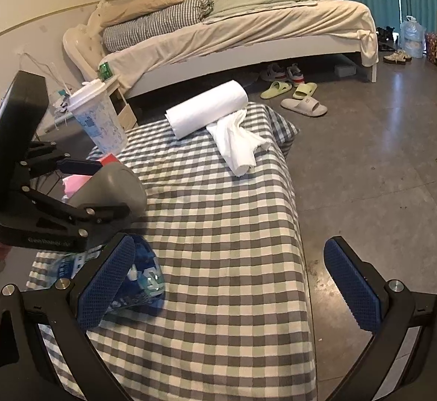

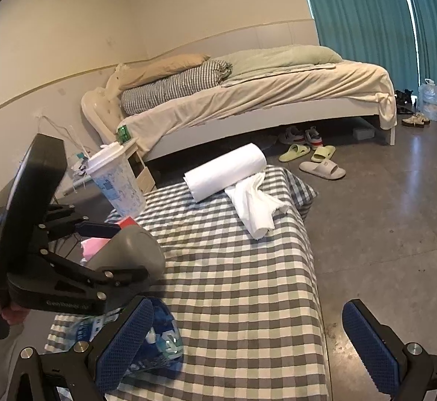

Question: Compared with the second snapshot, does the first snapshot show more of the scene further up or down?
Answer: down

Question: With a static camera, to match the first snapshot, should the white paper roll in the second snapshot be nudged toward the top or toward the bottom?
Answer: toward the top

